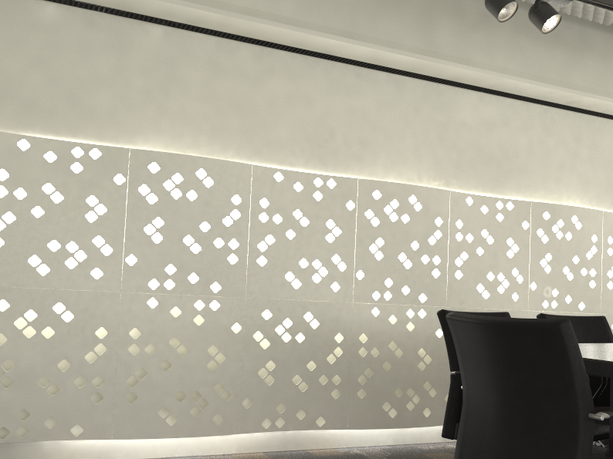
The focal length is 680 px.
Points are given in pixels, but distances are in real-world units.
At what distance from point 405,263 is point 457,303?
1.23ft

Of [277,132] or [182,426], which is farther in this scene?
[277,132]

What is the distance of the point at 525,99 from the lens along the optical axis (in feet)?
13.7

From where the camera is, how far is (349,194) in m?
3.58

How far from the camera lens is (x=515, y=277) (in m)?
4.03

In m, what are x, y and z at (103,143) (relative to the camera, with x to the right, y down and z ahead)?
(-0.92, -0.39, 3.10)

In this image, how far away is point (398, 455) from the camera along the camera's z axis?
3.42 meters

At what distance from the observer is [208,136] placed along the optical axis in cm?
332

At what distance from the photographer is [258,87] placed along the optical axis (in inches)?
136

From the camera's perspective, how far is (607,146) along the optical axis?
14.9 ft

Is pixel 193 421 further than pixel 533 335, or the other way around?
pixel 193 421

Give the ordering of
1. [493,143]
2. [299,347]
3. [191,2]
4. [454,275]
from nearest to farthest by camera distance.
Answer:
1. [191,2]
2. [299,347]
3. [454,275]
4. [493,143]

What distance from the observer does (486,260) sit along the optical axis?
12.9 feet

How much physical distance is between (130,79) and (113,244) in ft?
2.55

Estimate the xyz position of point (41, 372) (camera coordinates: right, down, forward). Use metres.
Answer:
(-1.13, 0.61, 2.86)

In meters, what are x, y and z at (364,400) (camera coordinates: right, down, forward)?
(0.30, 0.89, 3.53)

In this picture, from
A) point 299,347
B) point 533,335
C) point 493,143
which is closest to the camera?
point 533,335

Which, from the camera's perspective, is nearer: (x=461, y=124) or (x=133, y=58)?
(x=133, y=58)

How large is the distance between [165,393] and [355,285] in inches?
43.9

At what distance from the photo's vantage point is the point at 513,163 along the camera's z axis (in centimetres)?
416

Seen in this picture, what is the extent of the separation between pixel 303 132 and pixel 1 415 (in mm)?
1947

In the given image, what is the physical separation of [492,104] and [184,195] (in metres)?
2.01

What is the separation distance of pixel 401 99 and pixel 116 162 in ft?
5.36
